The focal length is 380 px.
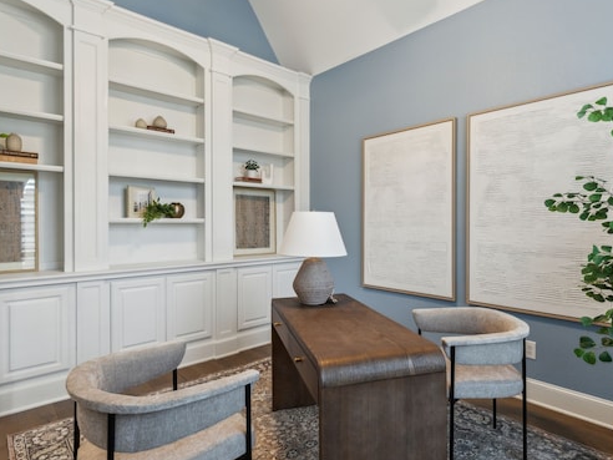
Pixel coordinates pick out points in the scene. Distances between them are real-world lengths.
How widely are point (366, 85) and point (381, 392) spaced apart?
3.00 meters

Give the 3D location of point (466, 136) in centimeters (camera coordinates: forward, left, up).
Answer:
(280, -122, 71)

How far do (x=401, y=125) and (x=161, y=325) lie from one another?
104 inches

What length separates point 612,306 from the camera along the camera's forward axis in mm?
2122

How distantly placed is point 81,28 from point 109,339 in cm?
226

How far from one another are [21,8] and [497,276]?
390cm

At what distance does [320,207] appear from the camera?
4.16 meters

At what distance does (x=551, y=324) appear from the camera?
2.40 m

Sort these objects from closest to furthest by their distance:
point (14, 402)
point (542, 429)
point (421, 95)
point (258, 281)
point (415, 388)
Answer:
point (415, 388), point (542, 429), point (14, 402), point (421, 95), point (258, 281)

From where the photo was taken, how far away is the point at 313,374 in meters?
1.46

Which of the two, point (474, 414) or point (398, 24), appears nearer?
point (474, 414)

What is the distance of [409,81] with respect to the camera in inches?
127

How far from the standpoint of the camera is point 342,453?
1342 mm

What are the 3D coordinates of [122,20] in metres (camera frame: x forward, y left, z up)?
(3.00, 1.42, 1.63)

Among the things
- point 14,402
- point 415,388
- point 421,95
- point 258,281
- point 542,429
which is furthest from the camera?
point 258,281

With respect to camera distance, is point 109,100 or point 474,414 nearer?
point 474,414

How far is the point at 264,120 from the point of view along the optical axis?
4.11m

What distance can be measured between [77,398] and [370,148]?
2985 millimetres

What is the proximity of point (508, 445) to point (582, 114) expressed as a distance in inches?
68.3

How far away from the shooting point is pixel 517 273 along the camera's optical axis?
8.26 ft

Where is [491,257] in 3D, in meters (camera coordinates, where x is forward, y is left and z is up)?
(2.65, -1.34, -0.20)

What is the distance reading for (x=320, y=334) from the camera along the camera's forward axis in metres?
1.69

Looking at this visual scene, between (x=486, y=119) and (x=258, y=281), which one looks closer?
(x=486, y=119)
